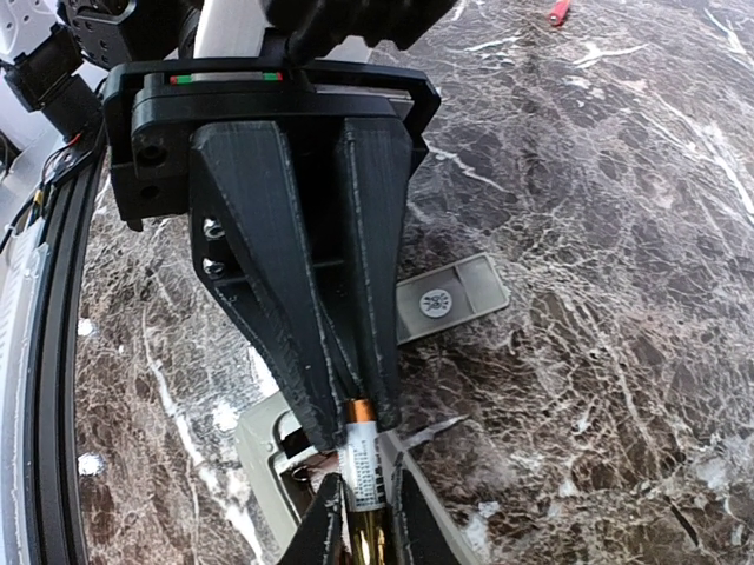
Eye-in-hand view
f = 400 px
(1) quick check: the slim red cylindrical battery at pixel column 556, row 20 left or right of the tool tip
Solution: right
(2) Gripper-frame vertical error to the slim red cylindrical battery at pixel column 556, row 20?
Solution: 6.3 in up
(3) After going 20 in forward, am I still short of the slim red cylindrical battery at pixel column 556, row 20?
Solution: no
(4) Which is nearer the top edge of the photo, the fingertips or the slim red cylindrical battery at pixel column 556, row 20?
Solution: the slim red cylindrical battery at pixel column 556, row 20
